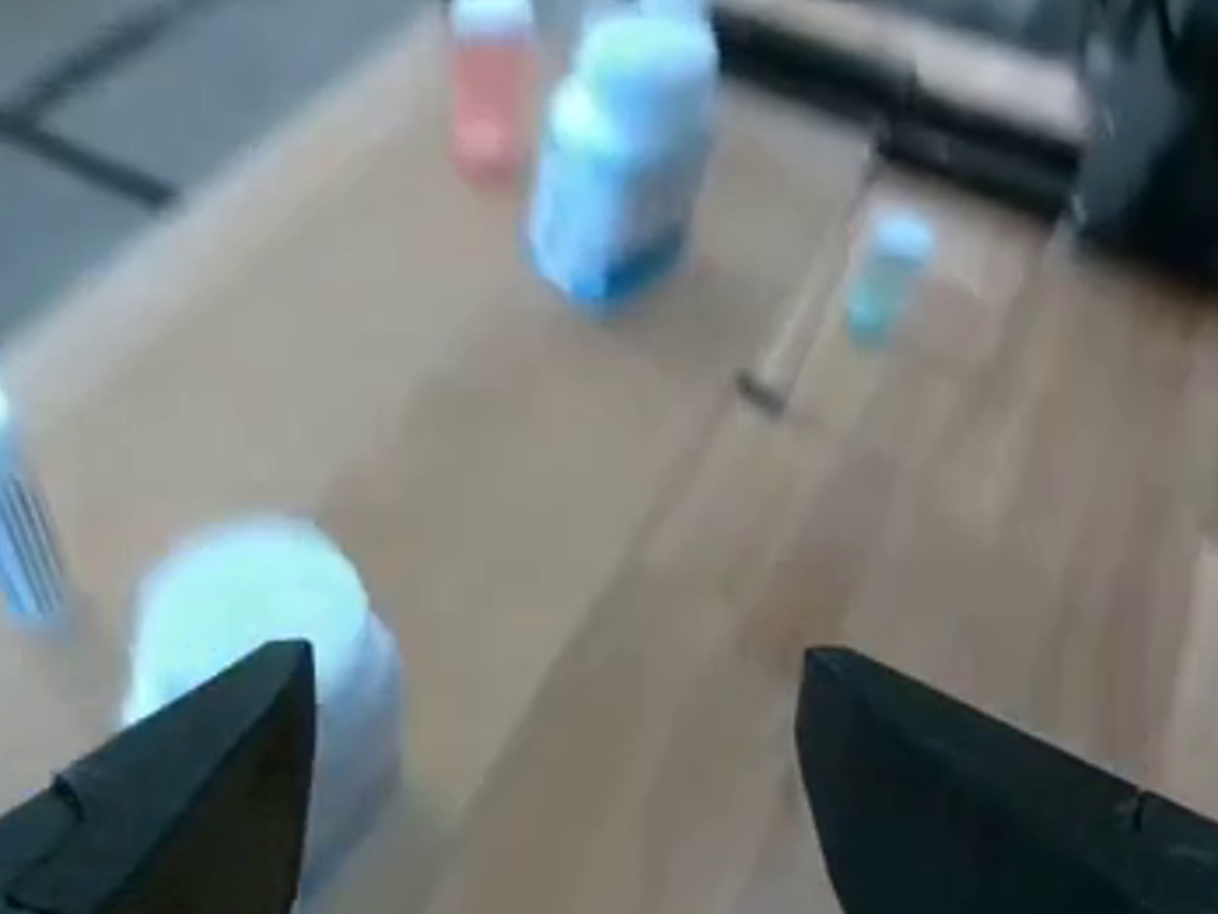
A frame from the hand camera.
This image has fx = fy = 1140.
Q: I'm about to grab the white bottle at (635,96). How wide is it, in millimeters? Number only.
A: 50
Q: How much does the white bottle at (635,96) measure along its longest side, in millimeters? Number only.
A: 91
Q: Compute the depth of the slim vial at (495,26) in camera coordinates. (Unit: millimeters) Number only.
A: 376
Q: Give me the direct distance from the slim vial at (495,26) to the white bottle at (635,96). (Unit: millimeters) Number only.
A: 80
